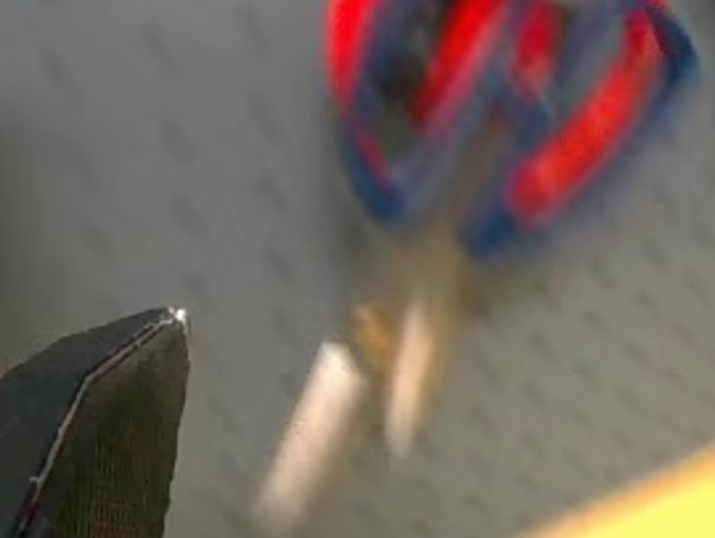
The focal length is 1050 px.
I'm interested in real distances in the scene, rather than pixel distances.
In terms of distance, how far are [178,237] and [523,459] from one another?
179 mm

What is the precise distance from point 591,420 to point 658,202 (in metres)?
0.096

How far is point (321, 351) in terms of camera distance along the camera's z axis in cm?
32.9

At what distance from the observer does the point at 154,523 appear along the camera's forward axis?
0.316 ft

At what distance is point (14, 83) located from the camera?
25.7 cm

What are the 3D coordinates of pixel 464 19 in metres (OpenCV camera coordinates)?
(0.027, -0.063, 0.259)

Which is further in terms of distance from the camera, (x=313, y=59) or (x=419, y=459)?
(x=419, y=459)

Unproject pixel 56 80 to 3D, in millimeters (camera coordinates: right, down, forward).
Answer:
(-75, -47, 260)

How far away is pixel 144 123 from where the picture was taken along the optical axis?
272 mm

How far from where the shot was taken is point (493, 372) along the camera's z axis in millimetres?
371

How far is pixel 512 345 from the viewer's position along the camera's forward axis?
0.368m

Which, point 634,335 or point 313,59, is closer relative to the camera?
point 313,59

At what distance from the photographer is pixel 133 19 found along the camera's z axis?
258 mm

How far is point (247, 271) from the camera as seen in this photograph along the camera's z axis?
0.302 metres

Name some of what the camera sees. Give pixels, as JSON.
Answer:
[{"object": "scissors", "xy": [496, 62]}]

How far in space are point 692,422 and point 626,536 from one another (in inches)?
2.23

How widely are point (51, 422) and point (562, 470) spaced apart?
14.29 inches
